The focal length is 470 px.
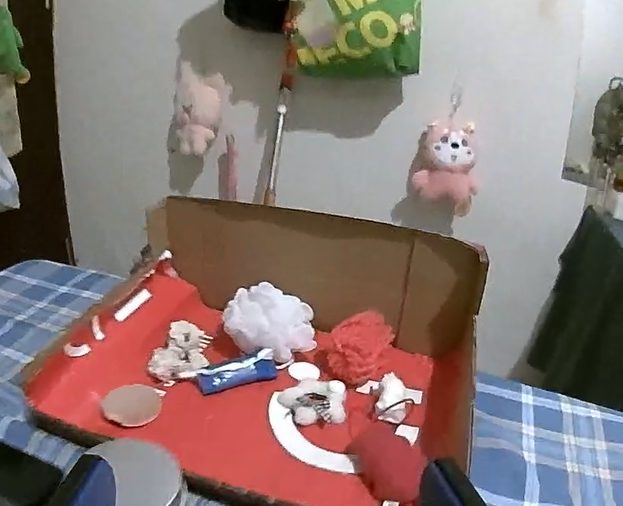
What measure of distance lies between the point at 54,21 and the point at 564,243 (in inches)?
74.85

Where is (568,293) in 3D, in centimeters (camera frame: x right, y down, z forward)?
(72.1, 8.4, 118.4)

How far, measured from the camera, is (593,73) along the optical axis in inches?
42.03

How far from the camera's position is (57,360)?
370 millimetres

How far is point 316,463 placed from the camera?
348mm

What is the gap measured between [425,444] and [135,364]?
286mm

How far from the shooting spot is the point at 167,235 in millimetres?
538

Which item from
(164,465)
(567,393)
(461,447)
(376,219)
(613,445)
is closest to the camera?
(164,465)

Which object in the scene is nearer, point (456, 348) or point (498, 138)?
point (456, 348)

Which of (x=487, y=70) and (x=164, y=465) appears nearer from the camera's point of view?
(x=164, y=465)

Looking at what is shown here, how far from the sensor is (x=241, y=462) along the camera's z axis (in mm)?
343

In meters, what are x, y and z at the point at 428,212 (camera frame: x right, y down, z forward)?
(0.342, -0.126, 1.363)

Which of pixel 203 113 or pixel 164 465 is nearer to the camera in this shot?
pixel 164 465

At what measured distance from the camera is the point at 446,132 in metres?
1.20

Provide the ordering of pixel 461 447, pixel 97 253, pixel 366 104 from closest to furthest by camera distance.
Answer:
pixel 461 447, pixel 366 104, pixel 97 253

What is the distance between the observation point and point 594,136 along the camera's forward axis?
1128 mm

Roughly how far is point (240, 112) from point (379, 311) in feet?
3.56

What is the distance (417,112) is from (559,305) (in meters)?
0.67

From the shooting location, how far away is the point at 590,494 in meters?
0.32

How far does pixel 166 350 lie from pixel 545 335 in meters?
1.25

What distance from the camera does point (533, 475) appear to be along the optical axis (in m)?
0.34

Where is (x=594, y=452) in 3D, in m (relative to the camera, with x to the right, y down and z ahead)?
(0.284, 0.178, 0.373)

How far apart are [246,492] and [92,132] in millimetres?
1650
